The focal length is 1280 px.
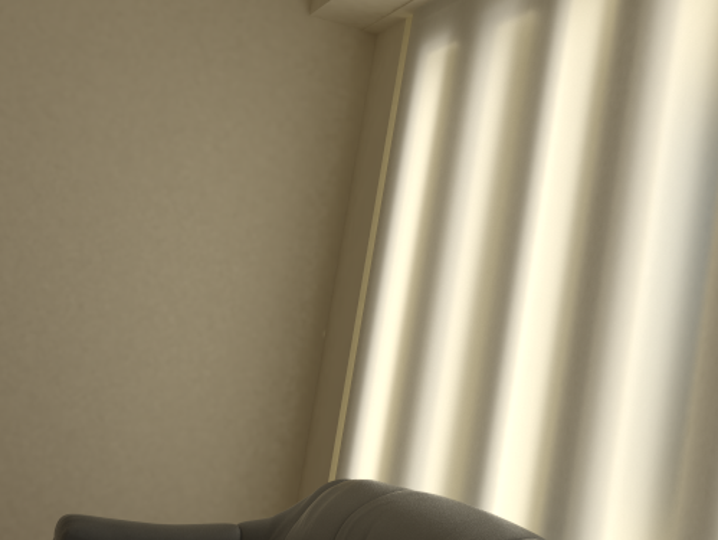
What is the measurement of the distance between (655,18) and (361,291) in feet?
6.73

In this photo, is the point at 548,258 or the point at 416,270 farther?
the point at 416,270

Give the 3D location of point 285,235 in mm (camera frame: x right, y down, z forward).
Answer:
(-296, -141, 5170)

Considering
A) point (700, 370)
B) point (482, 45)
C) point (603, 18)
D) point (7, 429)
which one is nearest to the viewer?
point (700, 370)

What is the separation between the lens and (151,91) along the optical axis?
4999 mm

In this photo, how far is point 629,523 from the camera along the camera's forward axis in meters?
2.83

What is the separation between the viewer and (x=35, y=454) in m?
4.83

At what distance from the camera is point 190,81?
16.6ft

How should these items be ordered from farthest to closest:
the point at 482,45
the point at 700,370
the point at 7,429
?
the point at 7,429 → the point at 482,45 → the point at 700,370

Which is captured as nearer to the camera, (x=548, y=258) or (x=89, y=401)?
(x=548, y=258)

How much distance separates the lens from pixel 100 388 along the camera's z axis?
16.1 ft

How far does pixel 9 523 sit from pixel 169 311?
98 centimetres

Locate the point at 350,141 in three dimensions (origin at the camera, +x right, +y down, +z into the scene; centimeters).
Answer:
(-4, -53, 527)

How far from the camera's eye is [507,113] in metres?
3.85

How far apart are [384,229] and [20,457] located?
1.60 m

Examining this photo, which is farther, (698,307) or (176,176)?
(176,176)

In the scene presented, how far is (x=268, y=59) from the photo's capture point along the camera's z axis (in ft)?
16.9

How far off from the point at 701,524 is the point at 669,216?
71cm

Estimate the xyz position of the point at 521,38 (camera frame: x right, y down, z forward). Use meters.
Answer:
(0.50, -0.71, 3.85)

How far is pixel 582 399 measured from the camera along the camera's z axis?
312cm

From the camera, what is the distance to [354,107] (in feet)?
17.3

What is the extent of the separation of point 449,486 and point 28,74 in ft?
7.62

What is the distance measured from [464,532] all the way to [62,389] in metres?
2.40
